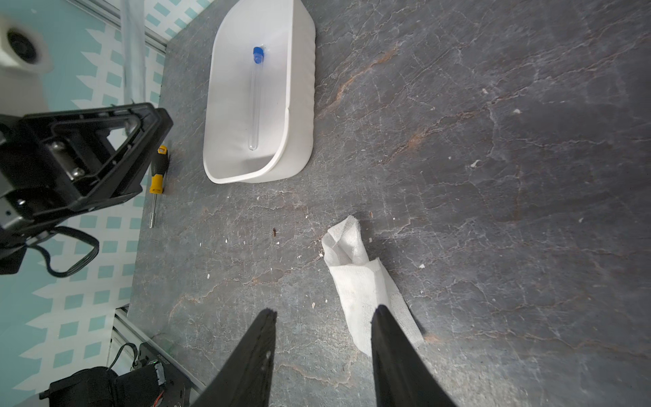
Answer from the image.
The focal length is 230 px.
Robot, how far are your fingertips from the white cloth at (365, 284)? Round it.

11 centimeters

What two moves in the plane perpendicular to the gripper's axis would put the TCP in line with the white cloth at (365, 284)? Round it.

right: 4 centimeters and down: 6 centimeters

